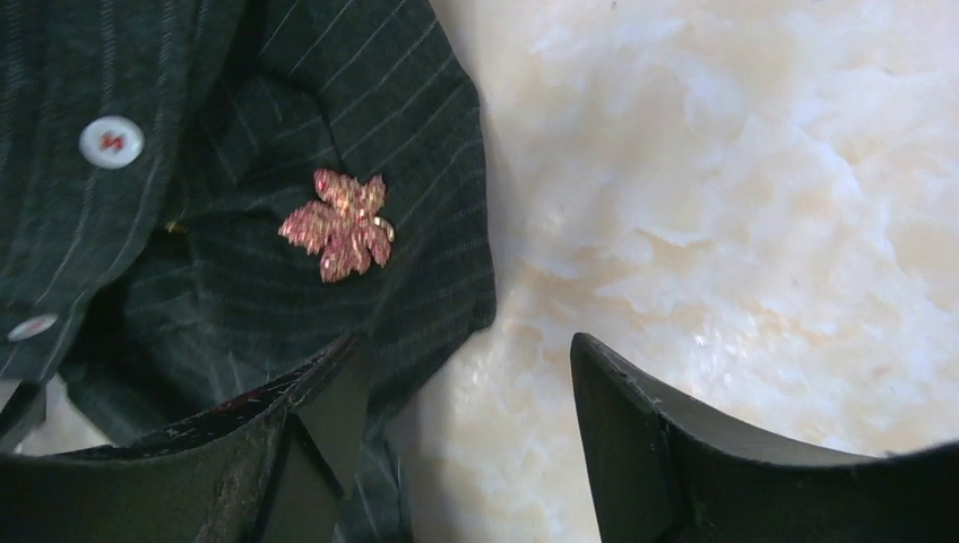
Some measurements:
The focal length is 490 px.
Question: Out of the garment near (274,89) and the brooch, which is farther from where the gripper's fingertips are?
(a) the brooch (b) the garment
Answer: (b)

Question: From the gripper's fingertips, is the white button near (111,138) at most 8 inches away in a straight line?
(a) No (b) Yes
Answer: (b)

